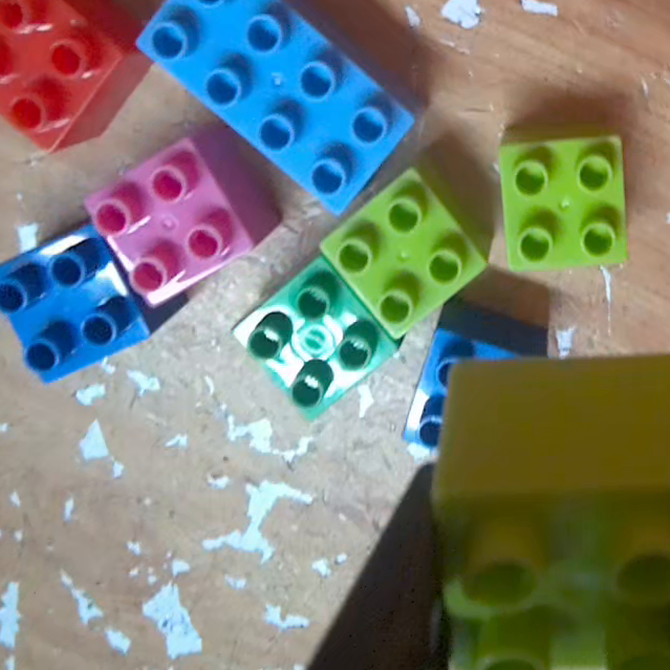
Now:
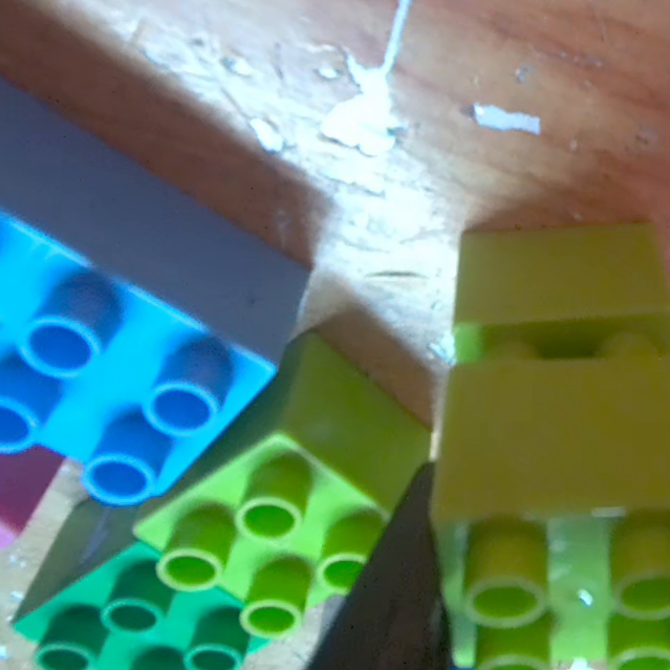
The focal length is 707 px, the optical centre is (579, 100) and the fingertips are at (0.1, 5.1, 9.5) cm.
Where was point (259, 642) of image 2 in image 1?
[384, 338]
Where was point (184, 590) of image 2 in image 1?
[345, 281]
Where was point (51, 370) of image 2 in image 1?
[306, 99]
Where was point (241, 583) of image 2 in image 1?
[378, 279]
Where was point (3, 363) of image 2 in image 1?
[280, 103]
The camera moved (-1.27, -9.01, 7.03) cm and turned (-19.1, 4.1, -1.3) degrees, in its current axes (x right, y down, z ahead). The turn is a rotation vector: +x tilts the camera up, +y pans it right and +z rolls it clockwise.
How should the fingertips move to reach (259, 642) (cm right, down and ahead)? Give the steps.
Match in image 1: (384, 338)
Lens distortion: small
Without the rotation = (384, 338) rotated by (19.1, -4.1, 1.3) degrees = (337, 91)
Disparity in y = 91 - 642 = -551 px
Pixels from centre = 91 - 100 = -9 px
Depth = (focal length * move down - pixels from centre * move ahead) / disparity = (707 * (-9.01) - (-9) * 7.03) / (-551) = (-6370.07 - (-63.27)) / (-551) = -6306.8 / (-551) = 11.4 cm
Right of the camera ≈ -5.2 cm
Down from the camera ≈ 8.1 cm
Offset = (right, down, depth) - fingertips = (-5.2, 8.1, 11.4) - (0.1, 5.1, 9.5) = (-5.3, 3.0, 1.9) cm
Would closing now pinch that exact spot? no
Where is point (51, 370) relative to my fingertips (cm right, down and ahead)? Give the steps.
Match in image 1: (306, 99)
Lens distortion: small
Without the rotation = (306, 99) rotated by (19.1, -4.1, 1.3) degrees = (230, -158)
Disparity in y = -158 - 370 = -528 px
Pixels from centre = -158 - 100 = -258 px
Depth = (focal length * move down - pixels from centre * move ahead) / disparity = (707 * (-9.01) - (-258) * 7.03) / (-528) = (-6370.07 - (-1813.74)) / (-528) = -4556.33 / (-528) = 8.6 cm
Right of the camera ≈ -6.5 cm
Down from the camera ≈ 3.1 cm
Offset = (right, down, depth) - fingertips = (-6.5, 3.1, 8.6) - (0.1, 5.1, 9.5) = (-6.6, -2.0, -0.9) cm
Would closing now pinch that exact spot? no
